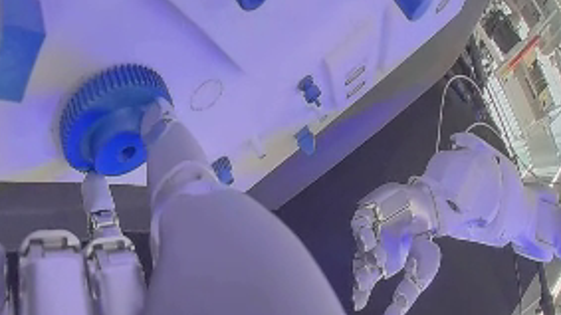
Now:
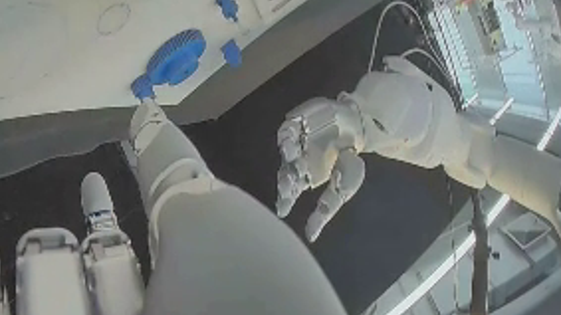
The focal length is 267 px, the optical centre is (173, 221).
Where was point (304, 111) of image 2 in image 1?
[376, 198]
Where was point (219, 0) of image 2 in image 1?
[302, 85]
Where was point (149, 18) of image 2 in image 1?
[239, 99]
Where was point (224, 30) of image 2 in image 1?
[304, 116]
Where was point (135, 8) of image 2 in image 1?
[228, 87]
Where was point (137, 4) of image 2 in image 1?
[231, 83]
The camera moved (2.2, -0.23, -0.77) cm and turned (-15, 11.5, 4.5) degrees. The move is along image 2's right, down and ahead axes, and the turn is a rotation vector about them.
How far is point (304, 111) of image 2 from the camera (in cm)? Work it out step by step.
In image 1: (376, 198)
Lens distortion: too large to triangulate
Depth by eye ≈ 32.4 cm
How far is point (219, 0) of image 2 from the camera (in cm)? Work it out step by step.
In image 1: (302, 85)
Lens distortion: too large to triangulate
Depth by eye ≈ 19.1 cm
